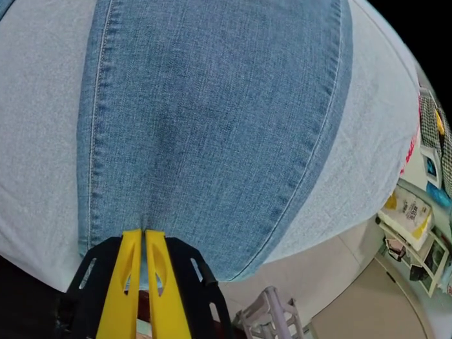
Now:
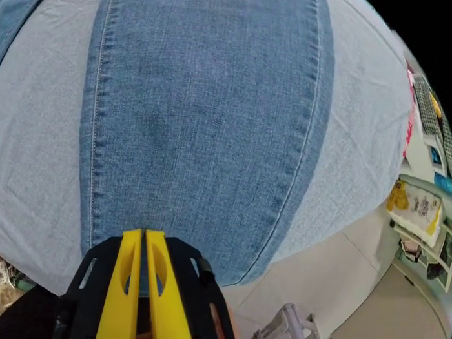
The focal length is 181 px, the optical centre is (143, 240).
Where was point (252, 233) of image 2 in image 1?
[249, 238]
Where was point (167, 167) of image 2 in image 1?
[172, 171]
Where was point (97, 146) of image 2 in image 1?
[97, 143]
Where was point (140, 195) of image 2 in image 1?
[142, 196]
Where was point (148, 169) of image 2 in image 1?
[152, 171]
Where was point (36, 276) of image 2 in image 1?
[29, 270]
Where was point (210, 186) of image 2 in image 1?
[214, 192]
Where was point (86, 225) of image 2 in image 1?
[83, 224]
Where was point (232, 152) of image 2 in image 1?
[240, 160]
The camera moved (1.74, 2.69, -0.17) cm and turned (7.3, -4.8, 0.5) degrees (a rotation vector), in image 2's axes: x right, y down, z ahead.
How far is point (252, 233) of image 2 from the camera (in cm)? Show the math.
Same point in image 1: (249, 238)
Lens distortion: too large to triangulate
Depth by eye ~ 17.1 cm
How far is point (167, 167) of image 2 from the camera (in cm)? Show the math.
Same point in image 1: (172, 171)
Lens distortion: small
Without the rotation = (172, 171) rotated by (-7.3, 4.8, -0.5) degrees = (186, 195)
Disparity in y = 195 - 167 = 28 px
Pixels from centre = 195 - 240 = -45 px
Depth = (focal length * move down - pixels from centre * move ahead) / disparity = (181 * 2.69 - (-45) * (-0.17)) / 28 = (486.89 - 7.65) / 28 = 479.24 / 28 = 17.1 cm
